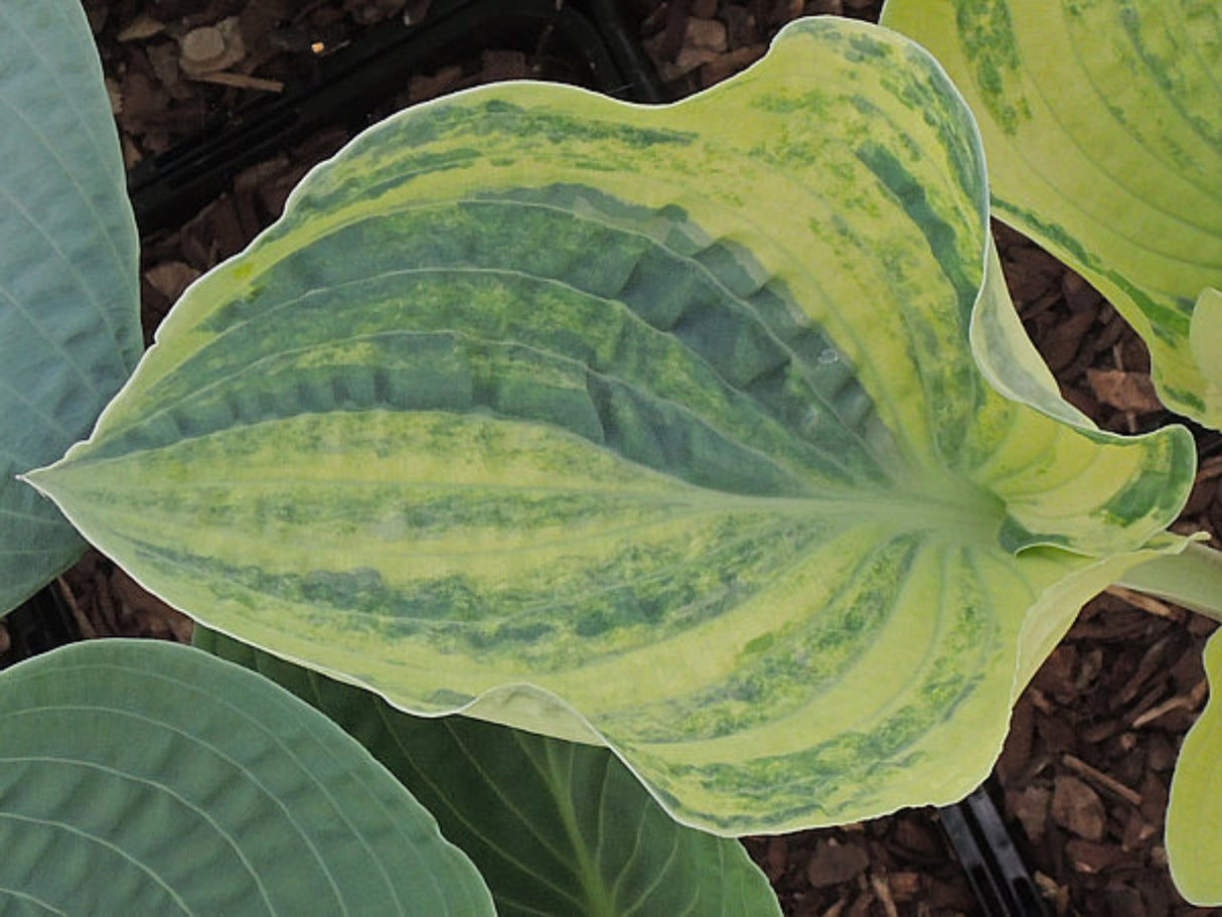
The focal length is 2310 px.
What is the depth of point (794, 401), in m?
0.313
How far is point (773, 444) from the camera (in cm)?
31.4
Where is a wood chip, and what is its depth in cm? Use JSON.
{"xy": [1101, 779], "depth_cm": 45.3}
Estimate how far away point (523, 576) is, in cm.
30.4
